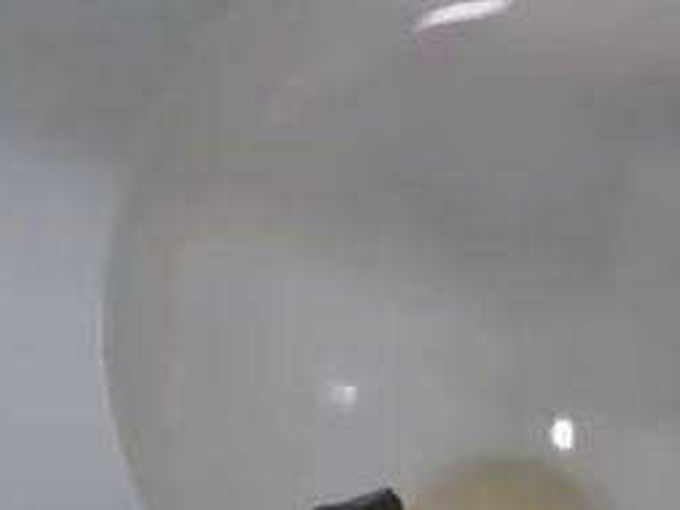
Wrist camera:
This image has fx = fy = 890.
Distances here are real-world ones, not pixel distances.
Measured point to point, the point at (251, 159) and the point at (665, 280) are 17 cm apart.
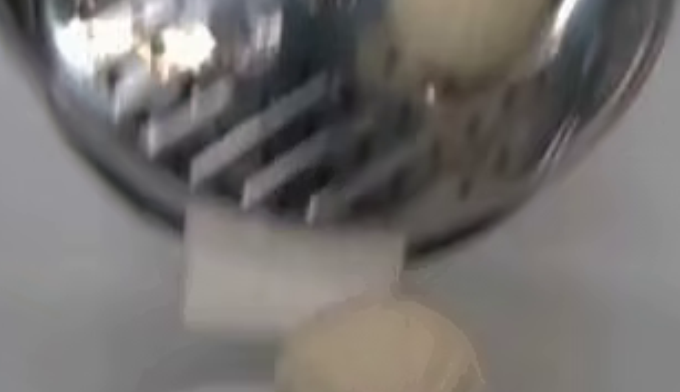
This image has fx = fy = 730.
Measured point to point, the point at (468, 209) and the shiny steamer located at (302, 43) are 13 cm apart.
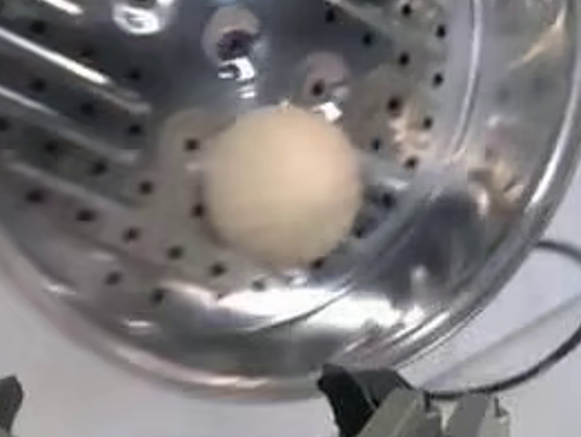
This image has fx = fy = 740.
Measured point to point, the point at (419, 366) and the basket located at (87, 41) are 43 cm apart.
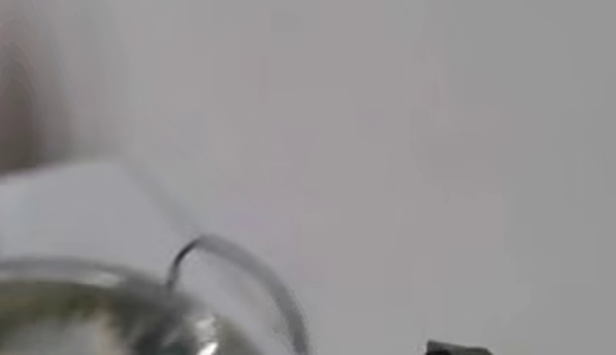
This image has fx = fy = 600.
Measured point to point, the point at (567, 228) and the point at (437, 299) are 13 cm apart.
